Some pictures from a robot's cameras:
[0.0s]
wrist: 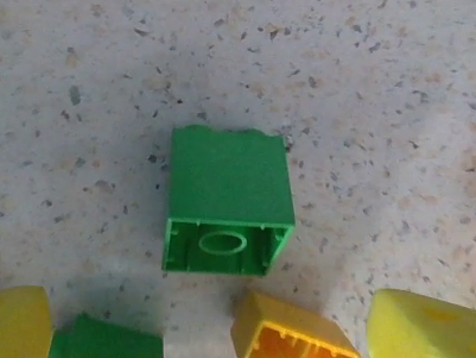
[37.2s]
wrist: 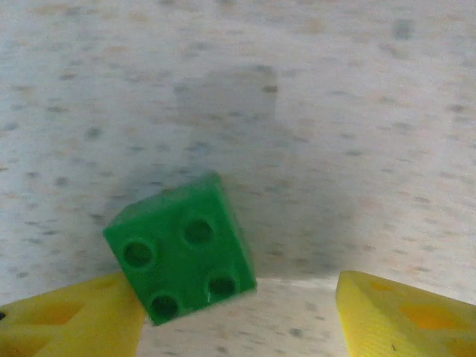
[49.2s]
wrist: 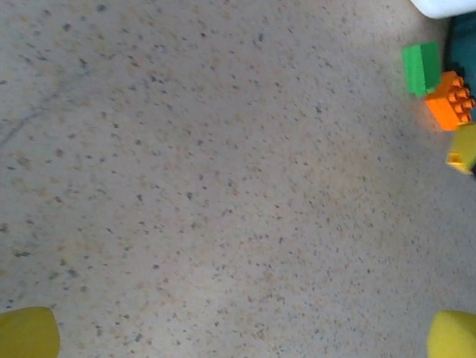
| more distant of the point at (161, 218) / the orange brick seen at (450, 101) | The orange brick seen at (450, 101) |
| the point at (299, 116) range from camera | 10 inches |
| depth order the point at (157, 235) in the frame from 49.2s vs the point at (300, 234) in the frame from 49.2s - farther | The point at (300, 234) in the frame from 49.2s |
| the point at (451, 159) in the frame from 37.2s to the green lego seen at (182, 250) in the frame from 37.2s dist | 3 inches |
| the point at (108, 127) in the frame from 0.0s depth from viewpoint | 5 inches |
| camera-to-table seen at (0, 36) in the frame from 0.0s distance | 5 inches |
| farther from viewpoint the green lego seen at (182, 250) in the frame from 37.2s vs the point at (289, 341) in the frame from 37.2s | The point at (289, 341) in the frame from 37.2s |
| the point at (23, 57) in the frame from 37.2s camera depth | 3 inches |
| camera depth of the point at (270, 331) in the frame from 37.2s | 4 inches |
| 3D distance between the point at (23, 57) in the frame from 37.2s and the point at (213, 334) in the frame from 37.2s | 4 inches |
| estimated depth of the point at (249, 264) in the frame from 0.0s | 5 inches |
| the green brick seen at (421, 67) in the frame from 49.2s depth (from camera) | 13 inches |
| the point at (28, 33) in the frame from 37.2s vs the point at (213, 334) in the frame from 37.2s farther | The point at (213, 334) in the frame from 37.2s |
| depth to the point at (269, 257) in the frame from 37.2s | 4 inches |
